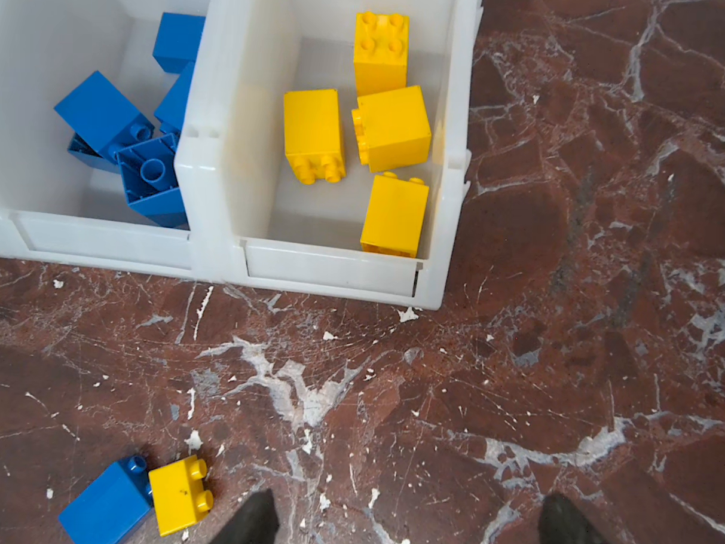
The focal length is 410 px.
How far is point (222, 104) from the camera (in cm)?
18.9
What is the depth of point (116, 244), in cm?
21.6
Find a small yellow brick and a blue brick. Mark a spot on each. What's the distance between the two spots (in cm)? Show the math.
Small yellow brick: at (395, 216), depth ≈ 22.7 cm
Blue brick: at (112, 506), depth ≈ 21.4 cm
Offset in the image plane ≈ 20.8 cm
Depth offset = 22.7 - 21.4 = 1.3 cm
Total distance = √(offset in the image plane² + depth offset²) = √(20.8² + 1.3²) = 20.8 cm
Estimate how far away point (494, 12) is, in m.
0.29
